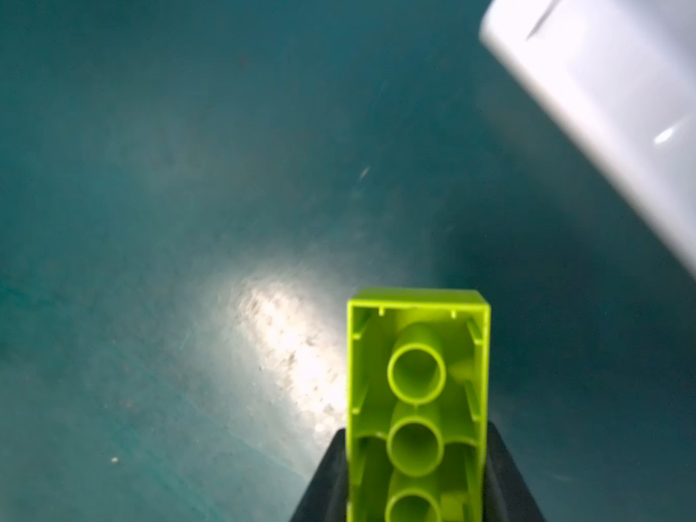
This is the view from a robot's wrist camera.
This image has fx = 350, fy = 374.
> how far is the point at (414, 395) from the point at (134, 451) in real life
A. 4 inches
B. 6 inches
B
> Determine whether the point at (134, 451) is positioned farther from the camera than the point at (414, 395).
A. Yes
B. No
A
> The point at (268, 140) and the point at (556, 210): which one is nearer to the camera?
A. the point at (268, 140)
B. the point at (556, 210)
B
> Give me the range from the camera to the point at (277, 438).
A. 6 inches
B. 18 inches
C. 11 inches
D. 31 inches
A
